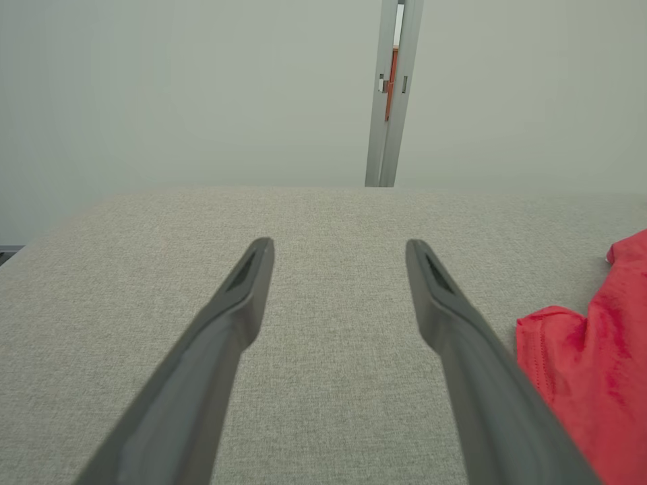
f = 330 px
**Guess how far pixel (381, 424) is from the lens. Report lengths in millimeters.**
199 mm.

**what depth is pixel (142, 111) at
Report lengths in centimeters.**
69.5 cm.

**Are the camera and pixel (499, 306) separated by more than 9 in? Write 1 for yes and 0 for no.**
1

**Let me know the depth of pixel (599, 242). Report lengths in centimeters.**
36.5 cm.

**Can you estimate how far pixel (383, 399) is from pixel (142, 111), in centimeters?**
75.0 cm.

